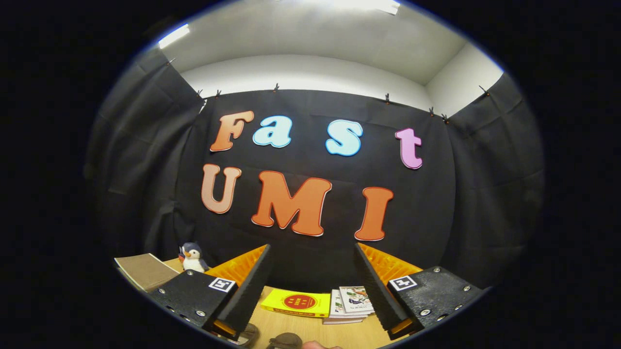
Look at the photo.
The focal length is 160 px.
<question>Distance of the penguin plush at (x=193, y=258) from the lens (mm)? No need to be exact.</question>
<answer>About 480 mm</answer>
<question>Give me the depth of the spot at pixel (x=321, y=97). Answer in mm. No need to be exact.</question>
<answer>About 971 mm</answer>
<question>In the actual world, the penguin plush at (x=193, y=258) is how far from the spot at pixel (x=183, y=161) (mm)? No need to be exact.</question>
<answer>About 869 mm</answer>
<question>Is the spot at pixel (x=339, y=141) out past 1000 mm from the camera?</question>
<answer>No</answer>
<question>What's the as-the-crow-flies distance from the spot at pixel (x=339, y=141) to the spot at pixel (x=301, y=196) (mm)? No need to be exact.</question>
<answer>About 403 mm</answer>
